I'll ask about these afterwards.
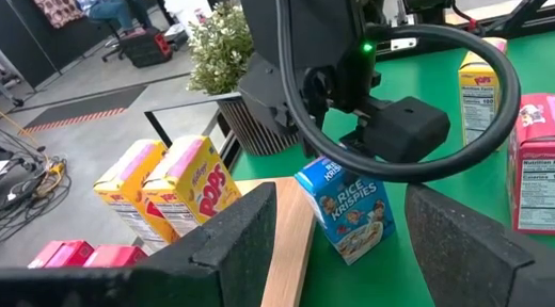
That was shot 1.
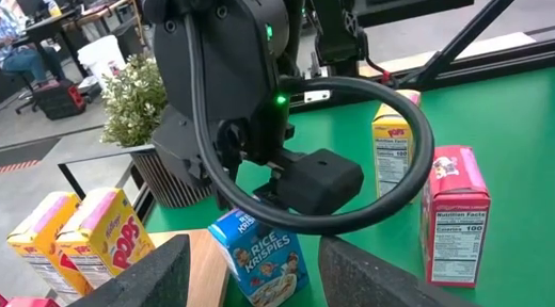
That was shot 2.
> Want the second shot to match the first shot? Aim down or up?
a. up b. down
b
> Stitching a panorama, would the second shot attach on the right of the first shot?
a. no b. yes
b
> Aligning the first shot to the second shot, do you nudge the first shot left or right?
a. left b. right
a
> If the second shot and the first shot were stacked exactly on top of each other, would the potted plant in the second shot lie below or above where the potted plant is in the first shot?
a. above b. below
b
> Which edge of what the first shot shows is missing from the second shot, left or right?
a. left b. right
a
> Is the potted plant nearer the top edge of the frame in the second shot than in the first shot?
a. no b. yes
a
